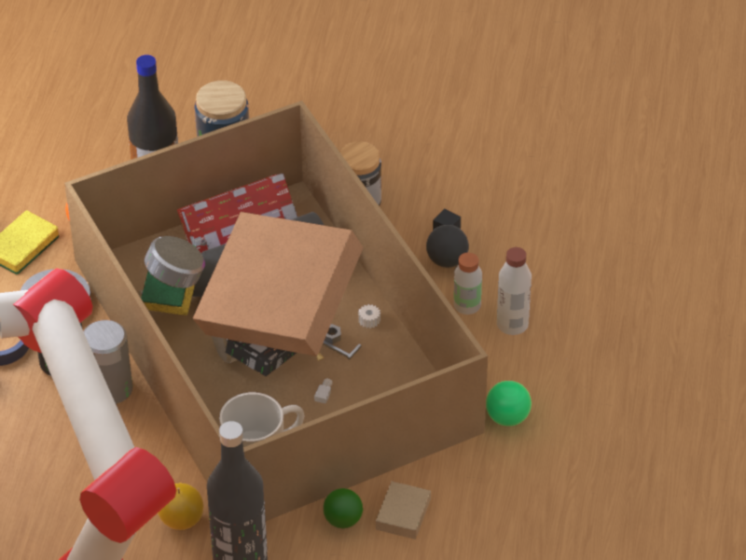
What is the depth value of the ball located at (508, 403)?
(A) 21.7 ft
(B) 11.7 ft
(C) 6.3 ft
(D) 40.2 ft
(B)

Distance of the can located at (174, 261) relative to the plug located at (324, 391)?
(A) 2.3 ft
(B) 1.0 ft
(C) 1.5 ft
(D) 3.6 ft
(B)

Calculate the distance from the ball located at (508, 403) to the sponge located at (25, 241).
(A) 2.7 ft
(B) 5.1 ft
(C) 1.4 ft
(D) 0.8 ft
(A)

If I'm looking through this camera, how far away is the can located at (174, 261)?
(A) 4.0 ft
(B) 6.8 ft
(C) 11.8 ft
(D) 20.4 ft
(C)

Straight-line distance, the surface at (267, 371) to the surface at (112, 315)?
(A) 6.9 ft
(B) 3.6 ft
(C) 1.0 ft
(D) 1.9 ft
(C)

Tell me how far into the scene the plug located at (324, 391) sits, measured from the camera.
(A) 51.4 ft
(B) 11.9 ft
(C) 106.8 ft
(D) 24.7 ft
(B)

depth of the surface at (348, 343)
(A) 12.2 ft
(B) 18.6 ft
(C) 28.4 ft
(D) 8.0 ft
(A)

